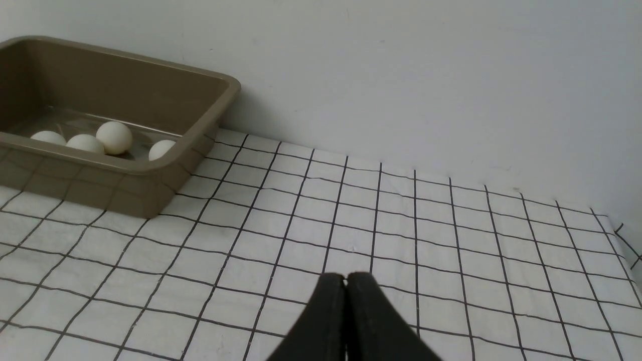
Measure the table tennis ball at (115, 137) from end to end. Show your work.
Physical span ≈ 4.0 cm
Opposite edges: (106, 122), (124, 152)
Span in the image = √((124 − 106)² + (152 − 122)²) = 35 px
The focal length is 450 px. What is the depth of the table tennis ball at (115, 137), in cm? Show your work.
Distance from the camera = focal length × physical span / span in the image = 450 × 4.0 / 35 = 51.4 cm
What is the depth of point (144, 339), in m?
0.37
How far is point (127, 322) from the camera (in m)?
0.38
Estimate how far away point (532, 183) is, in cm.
61.2
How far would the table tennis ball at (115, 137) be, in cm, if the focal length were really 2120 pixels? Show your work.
Distance from the camera = focal length × physical span / span in the image = 2120 × 4.0 / 35 = 242.3 cm
